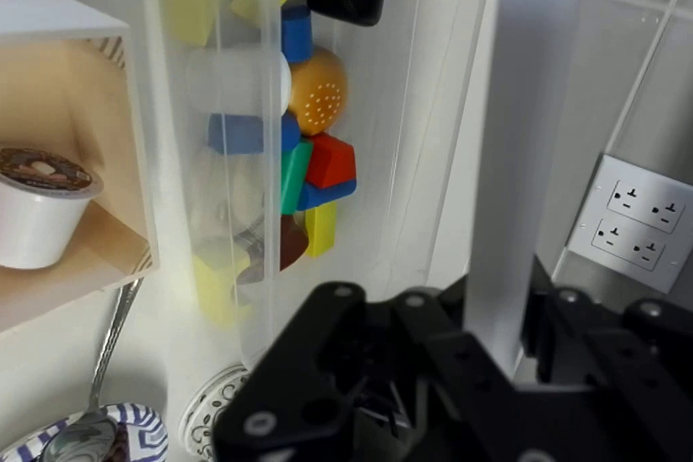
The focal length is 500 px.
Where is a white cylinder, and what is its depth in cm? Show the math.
Location: (38, 190)
Edge pixels: (36, 268), (40, 150)
Apparent size = √((40 - 36)² + (268 - 150)²) = 118 px
True size ≈ 5.8 cm
Depth = focal length · true size / apparent size = 500 · 5.8 / 118 = 24.6 cm
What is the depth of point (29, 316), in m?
0.228
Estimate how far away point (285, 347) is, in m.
0.105
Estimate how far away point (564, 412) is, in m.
0.088
